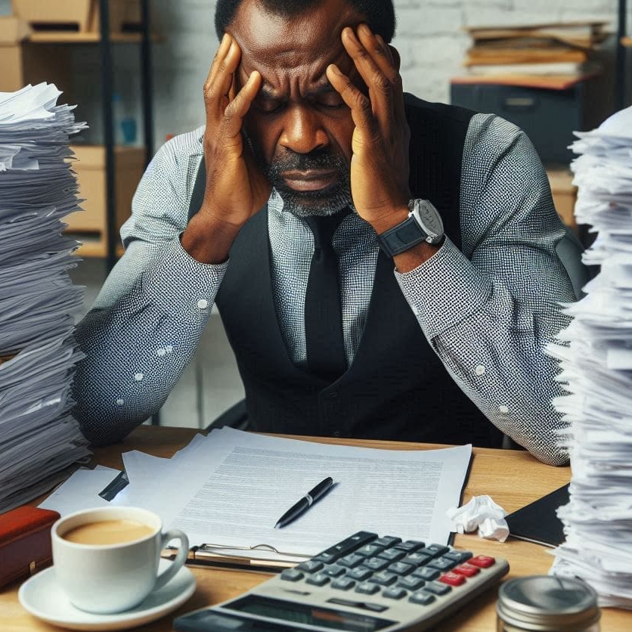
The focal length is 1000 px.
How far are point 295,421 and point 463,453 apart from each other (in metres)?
0.45

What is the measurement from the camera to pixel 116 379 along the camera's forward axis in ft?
3.94

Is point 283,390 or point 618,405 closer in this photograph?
point 618,405

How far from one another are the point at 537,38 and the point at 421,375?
1605mm

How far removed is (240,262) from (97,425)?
0.38 m

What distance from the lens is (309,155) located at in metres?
1.23

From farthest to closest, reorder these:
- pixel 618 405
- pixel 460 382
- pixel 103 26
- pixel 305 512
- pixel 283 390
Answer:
pixel 103 26, pixel 283 390, pixel 460 382, pixel 305 512, pixel 618 405

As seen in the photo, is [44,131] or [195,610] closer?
[195,610]

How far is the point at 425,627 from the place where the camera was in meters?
0.66

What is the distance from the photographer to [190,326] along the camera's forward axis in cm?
126

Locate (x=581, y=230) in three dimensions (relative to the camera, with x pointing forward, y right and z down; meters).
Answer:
(2.86, 0.77, -0.25)

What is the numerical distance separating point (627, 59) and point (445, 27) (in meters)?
0.57

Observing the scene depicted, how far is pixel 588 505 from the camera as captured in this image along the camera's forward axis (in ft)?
2.30

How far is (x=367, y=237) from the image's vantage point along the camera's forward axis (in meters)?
1.39

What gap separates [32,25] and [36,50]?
0.28ft

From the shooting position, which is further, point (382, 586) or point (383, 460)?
point (383, 460)

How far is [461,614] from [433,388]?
2.34 ft

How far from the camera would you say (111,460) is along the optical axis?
108 centimetres

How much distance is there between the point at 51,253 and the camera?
3.30 ft

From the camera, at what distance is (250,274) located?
1408 mm

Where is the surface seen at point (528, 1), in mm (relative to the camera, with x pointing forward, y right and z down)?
(3039, 655, -972)

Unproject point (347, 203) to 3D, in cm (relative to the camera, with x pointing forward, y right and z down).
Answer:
(135, 4, -15)

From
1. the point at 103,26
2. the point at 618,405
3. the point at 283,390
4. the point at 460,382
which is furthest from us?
the point at 103,26
